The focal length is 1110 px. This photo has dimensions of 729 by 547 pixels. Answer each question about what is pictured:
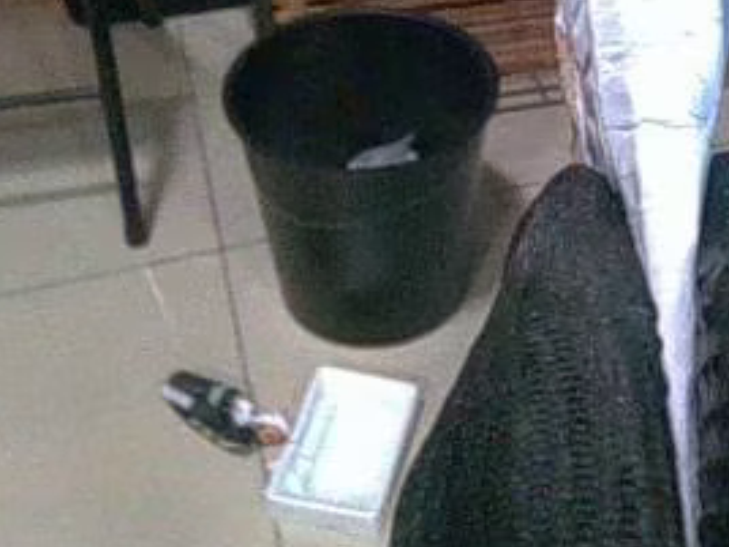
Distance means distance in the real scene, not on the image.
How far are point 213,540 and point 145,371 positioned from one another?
195 millimetres

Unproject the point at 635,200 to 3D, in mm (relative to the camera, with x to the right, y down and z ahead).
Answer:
(20, -5, 79)

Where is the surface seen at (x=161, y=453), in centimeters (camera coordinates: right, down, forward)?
(-17.4, 15.4, 105.2)

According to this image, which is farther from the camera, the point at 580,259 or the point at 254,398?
the point at 254,398

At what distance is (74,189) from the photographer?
1285 millimetres

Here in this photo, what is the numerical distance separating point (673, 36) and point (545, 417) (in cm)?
3.4

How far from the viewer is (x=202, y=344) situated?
1.129 meters

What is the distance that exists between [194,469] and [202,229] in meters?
0.294

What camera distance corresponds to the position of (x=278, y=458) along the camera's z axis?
103.3 cm

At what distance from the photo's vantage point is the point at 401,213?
98.0 cm

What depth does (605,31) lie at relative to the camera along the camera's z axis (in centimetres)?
8.4

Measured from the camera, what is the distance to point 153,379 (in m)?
1.107

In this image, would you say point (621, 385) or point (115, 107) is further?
point (115, 107)

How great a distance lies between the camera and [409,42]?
1.100 m

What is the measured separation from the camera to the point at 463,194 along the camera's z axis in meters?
1.016

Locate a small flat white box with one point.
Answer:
[346, 444]

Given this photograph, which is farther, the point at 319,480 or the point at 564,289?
the point at 319,480

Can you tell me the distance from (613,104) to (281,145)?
1079 mm
